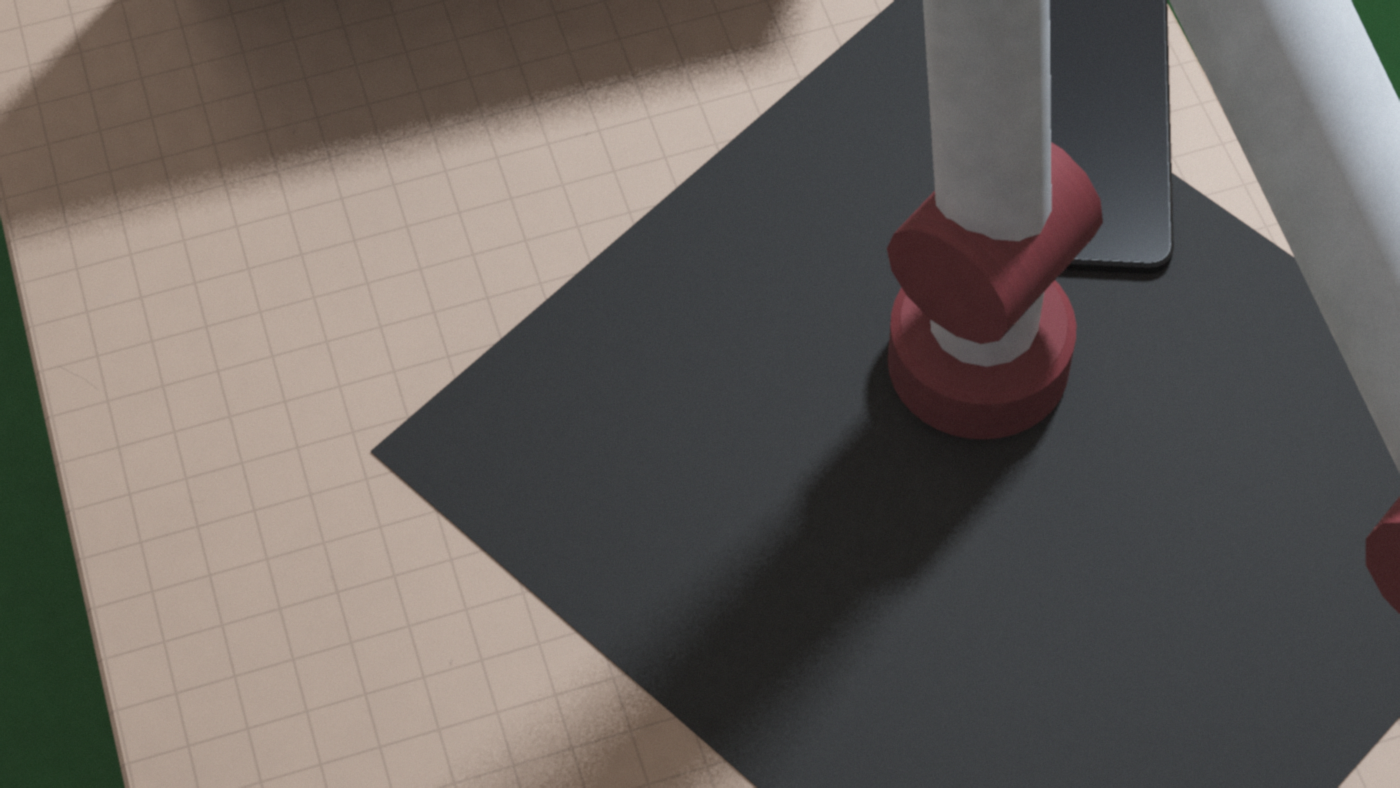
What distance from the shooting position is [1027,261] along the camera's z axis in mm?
990

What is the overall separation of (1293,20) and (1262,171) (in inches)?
1.73

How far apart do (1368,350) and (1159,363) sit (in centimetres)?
36.4

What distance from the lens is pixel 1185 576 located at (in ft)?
3.42

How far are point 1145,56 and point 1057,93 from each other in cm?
4.5

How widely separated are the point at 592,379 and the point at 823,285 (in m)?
0.11

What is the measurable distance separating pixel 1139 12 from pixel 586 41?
0.817ft

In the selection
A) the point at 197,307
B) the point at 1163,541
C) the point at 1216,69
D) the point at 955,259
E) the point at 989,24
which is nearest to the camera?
the point at 1216,69

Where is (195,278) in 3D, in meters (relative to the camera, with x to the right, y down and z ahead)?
(-0.216, -0.049, 1.130)

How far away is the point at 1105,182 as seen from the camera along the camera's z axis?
1.14m

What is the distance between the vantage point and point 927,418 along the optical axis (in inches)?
42.33

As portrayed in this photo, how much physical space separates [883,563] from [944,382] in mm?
76

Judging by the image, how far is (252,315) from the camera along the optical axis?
111.9 centimetres

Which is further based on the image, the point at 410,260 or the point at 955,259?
the point at 410,260

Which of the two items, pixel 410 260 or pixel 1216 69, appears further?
pixel 410 260

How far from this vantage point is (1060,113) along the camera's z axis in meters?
1.16

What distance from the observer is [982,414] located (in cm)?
105.8

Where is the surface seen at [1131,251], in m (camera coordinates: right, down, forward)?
(0.183, -0.060, 1.116)

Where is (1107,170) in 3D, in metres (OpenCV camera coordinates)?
(0.176, -0.096, 1.138)

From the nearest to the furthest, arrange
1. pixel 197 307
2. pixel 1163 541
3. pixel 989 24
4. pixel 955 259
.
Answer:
pixel 989 24 → pixel 955 259 → pixel 1163 541 → pixel 197 307

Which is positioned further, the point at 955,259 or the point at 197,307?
the point at 197,307

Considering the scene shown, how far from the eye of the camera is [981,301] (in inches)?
39.14

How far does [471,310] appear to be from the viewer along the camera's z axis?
44.02 inches
